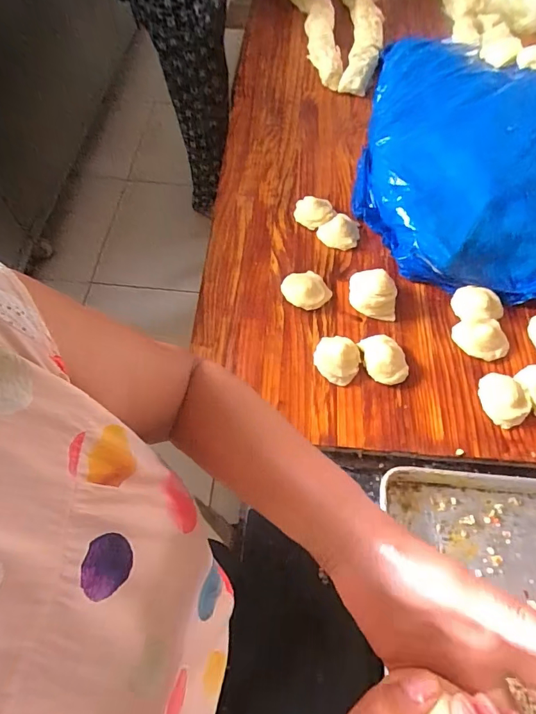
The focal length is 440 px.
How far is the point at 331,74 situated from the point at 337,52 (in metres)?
0.06

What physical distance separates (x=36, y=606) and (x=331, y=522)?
16.4 centimetres

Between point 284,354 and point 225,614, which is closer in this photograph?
point 225,614

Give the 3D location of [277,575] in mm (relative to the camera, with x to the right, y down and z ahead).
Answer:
(14, 326, 651)

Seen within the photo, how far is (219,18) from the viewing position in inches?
49.50

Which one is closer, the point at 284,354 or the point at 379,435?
the point at 379,435

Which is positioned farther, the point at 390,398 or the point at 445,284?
the point at 445,284

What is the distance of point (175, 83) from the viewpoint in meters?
1.42

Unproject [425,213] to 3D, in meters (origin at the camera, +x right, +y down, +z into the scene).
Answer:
(0.291, -0.265, 0.808)

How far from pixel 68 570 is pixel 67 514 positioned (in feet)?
0.09

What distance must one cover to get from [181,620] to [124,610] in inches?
2.14

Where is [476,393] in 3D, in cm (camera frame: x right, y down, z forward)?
(34.4, 6.1, 72.2)

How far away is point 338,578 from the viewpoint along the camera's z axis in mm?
272

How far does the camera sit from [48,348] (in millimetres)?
238

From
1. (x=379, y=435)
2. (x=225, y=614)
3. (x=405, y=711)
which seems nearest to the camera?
(x=405, y=711)

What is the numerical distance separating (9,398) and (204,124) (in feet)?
5.15

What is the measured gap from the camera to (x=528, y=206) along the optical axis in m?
0.81

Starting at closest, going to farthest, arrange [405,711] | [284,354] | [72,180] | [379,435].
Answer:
[405,711], [379,435], [284,354], [72,180]

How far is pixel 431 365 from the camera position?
2.459 ft

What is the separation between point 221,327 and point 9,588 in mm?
605

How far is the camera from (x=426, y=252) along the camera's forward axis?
31.12 inches

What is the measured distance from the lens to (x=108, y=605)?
0.806 feet

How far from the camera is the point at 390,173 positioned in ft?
2.87
